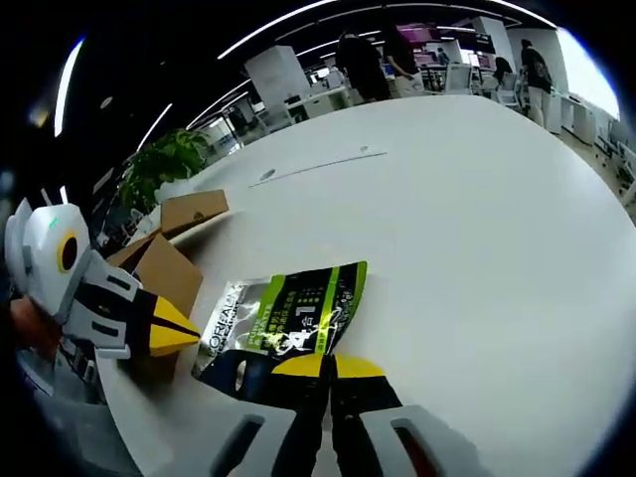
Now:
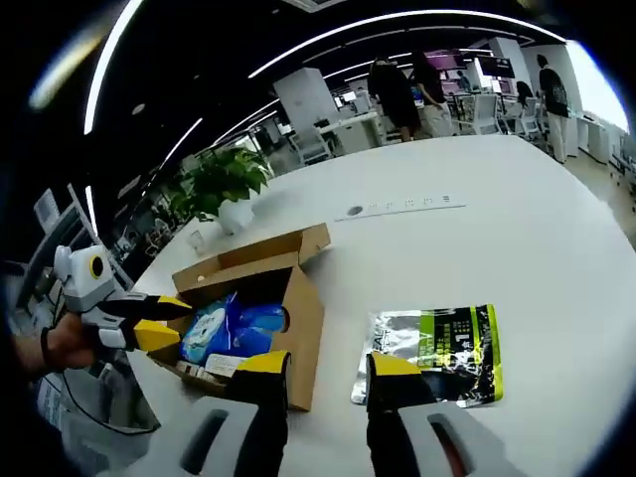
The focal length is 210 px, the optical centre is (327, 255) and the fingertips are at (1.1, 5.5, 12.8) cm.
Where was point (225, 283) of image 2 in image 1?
[126, 260]
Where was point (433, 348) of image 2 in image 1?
[266, 323]
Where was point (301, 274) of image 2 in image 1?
[166, 243]
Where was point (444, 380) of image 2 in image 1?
[266, 367]
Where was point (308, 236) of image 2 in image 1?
[179, 203]
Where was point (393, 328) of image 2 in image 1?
[242, 298]
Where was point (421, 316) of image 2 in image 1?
[271, 283]
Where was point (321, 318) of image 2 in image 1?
[196, 288]
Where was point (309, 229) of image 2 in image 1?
[187, 196]
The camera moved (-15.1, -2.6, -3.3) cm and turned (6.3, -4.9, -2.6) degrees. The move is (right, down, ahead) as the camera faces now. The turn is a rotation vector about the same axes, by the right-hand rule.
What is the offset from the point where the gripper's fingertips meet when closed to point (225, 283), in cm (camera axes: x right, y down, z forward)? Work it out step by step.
Match in image 1: (126, 260)
Lens distortion: too large to triangulate
Estimated depth ≈ 30.0 cm
Right of the camera ≈ -16.0 cm
Down from the camera ≈ 4.5 cm
From the fingertips = (right, down, depth) - fingertips = (-16.0, 4.5, 30.0) - (1.1, 5.5, 12.8) = (-17.1, -1.0, 17.2) cm
Would the fingertips close on that exact spot? no
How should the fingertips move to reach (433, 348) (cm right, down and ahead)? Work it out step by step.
Match in image 1: (266, 323)
Lens distortion: too large to triangulate
Estimated depth ≈ 19.2 cm
Right of the camera ≈ 11.6 cm
Down from the camera ≈ 10.2 cm
From the fingertips = (right, down, depth) - fingertips = (11.6, 10.2, 19.2) - (1.1, 5.5, 12.8) = (10.5, 4.7, 6.4) cm
Would the fingertips close on that exact spot? no
